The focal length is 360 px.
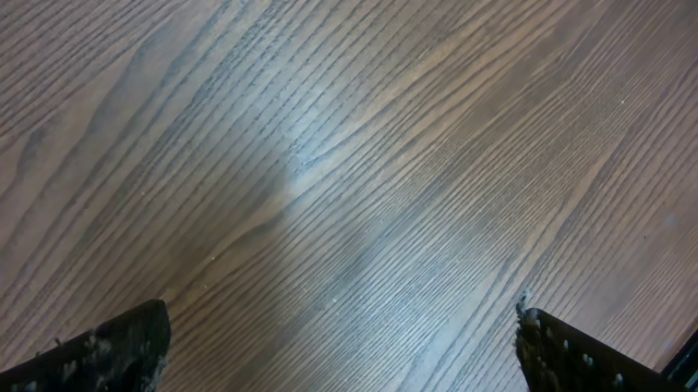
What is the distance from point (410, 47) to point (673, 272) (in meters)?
0.32

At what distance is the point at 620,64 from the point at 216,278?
356mm

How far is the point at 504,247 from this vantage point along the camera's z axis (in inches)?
11.05

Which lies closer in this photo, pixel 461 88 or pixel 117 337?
pixel 117 337

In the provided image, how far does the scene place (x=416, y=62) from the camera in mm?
250

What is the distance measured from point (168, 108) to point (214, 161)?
0.137 ft

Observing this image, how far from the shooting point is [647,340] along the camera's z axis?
325 mm

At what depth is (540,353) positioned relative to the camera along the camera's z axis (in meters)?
0.09

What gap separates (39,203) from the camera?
0.677ft

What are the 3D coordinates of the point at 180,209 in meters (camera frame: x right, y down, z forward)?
(-0.108, 0.008, 0.224)

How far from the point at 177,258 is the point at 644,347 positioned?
1.338 feet

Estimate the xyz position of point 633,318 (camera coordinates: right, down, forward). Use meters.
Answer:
(0.257, 0.111, 0.319)

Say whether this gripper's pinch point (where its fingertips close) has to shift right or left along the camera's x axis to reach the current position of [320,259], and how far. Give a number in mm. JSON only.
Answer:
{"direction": "left", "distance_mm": 20}

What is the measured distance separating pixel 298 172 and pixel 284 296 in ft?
0.28

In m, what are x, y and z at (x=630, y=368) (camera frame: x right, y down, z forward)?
(0.050, 0.031, 0.063)

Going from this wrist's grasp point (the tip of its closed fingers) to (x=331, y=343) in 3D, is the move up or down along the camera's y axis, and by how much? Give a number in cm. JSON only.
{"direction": "down", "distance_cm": 7.2}

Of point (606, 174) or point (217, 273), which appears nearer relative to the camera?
point (217, 273)

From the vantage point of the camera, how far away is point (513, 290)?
11.27 inches

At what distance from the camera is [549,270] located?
0.29 m

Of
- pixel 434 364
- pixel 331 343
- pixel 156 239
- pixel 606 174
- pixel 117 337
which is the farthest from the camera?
pixel 606 174

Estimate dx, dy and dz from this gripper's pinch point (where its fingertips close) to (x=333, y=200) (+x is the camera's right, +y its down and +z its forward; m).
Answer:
(-0.011, -0.031, 0.151)

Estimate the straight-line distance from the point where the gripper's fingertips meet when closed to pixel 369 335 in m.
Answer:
0.18

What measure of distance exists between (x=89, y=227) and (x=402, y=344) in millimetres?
226

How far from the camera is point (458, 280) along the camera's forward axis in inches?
10.78

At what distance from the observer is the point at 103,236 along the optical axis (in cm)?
21.5

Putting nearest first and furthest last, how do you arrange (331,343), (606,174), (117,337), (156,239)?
(117,337) → (156,239) → (331,343) → (606,174)
